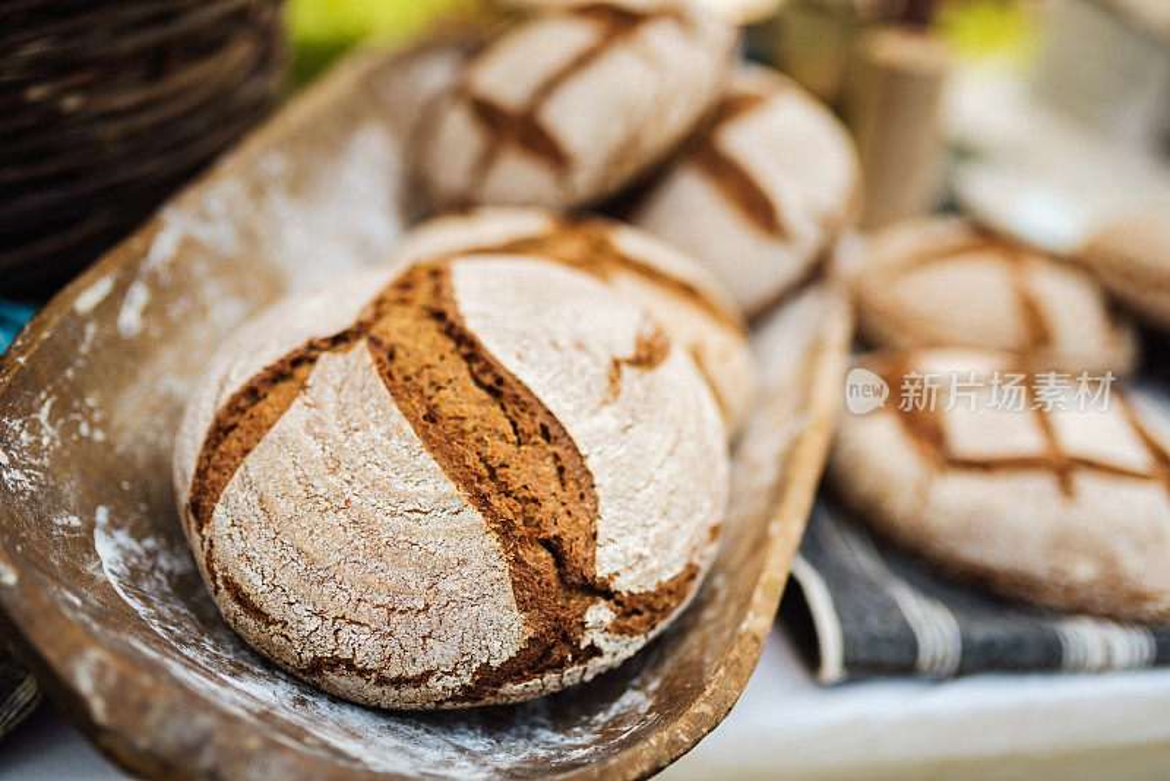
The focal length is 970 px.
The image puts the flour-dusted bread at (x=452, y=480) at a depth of 39.7 cm.
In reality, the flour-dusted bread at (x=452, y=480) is 23.0 cm wide.
